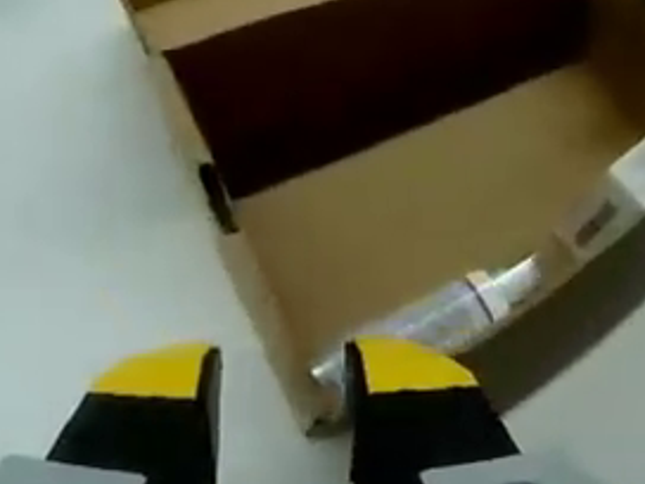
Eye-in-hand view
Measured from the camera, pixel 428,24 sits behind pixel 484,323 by 4.4 cm.
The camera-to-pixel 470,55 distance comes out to 28.3 cm.
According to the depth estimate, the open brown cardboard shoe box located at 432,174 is 26.9 cm from the camera.
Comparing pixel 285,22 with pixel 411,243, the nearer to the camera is pixel 285,22.
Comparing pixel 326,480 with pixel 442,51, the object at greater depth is pixel 442,51.
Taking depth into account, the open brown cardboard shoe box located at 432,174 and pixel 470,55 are 8.2 cm apart.
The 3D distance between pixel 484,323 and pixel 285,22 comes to 15.7 cm.
